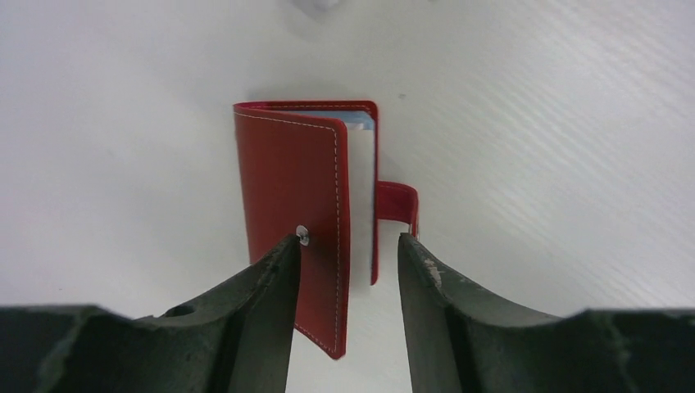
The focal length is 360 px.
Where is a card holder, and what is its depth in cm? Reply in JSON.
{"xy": [307, 141], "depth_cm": 13.6}
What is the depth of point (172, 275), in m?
0.23
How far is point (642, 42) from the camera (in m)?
0.14
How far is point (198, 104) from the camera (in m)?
0.19
